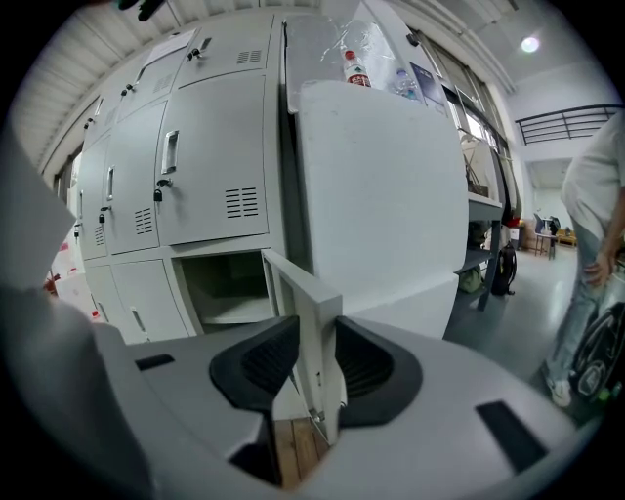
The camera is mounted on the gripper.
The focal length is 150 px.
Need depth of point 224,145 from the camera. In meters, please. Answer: 0.252m
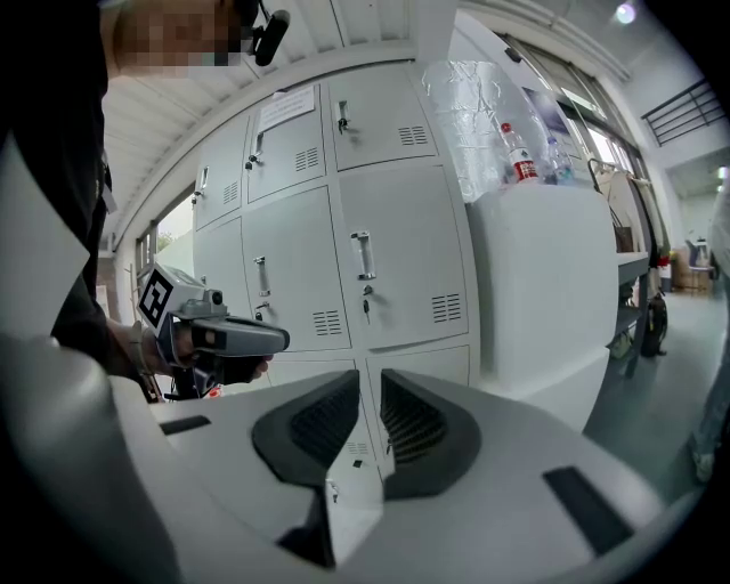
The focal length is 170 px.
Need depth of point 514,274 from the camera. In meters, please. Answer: 0.298m
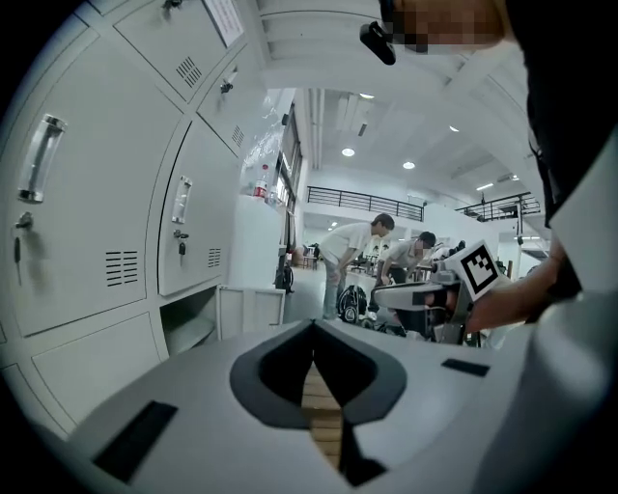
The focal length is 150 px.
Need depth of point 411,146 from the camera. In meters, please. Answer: 3.997m
